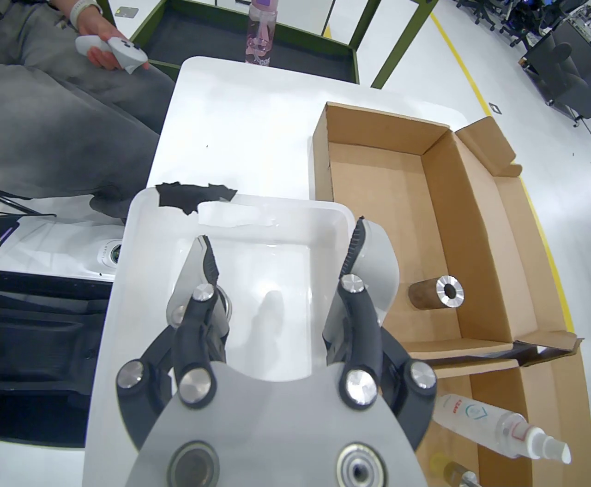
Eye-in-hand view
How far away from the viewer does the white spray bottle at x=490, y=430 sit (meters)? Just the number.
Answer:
0.177
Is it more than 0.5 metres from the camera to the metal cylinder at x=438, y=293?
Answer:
No.
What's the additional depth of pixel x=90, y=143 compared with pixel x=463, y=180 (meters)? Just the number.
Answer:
0.047
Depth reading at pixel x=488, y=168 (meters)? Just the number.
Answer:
0.407
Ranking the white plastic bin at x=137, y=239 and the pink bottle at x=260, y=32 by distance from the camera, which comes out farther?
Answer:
pink bottle
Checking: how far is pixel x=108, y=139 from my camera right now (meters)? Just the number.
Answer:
0.367
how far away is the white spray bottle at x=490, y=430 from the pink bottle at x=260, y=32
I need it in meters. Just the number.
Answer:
0.871
